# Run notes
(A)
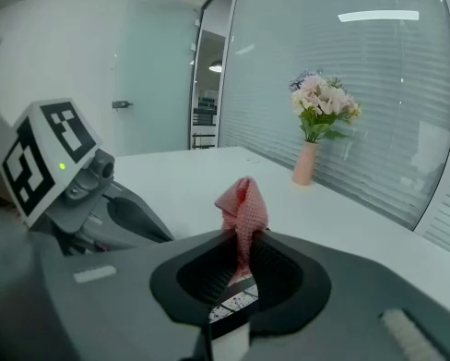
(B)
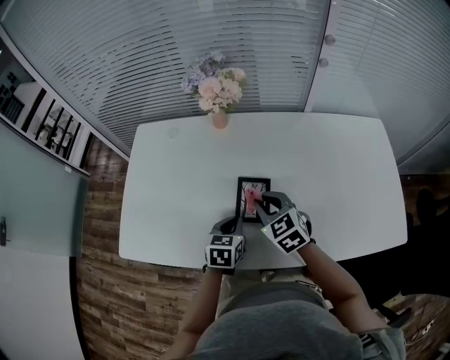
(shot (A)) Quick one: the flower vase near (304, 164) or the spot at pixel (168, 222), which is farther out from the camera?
flower vase near (304, 164)

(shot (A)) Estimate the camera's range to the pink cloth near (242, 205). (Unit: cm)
11

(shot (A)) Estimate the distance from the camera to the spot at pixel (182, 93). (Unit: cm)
150

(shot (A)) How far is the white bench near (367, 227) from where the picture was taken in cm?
21

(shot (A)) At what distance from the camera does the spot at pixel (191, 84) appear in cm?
149

